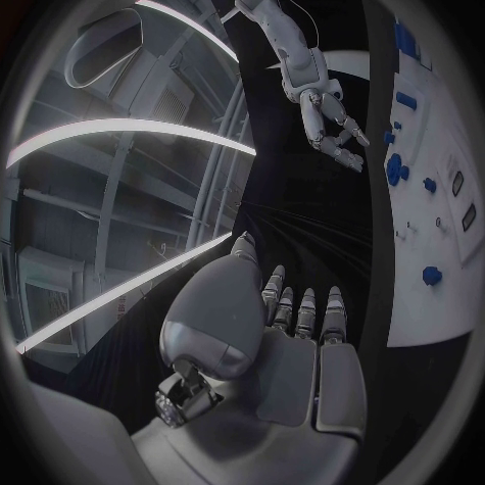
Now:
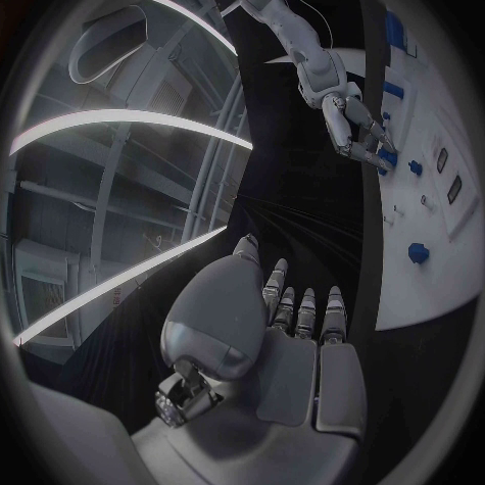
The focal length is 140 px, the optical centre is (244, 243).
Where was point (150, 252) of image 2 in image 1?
[155, 260]
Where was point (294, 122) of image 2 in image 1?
[297, 126]
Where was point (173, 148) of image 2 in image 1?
[176, 156]
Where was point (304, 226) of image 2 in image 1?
[310, 232]
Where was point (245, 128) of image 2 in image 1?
[248, 134]
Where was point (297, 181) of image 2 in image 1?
[302, 186]
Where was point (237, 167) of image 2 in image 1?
[240, 173]
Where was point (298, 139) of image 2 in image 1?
[301, 144]
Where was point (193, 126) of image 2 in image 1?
[196, 133]
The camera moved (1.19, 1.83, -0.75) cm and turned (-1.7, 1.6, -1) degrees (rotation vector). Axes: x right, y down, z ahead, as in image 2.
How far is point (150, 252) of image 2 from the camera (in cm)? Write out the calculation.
Same point in image 1: (155, 260)
Lens distortion: too large to triangulate
Depth by eye ~ 225.6 cm
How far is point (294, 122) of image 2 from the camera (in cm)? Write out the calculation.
Same point in image 1: (297, 126)
Lens distortion: too large to triangulate
Depth by eye ~ 116.3 cm
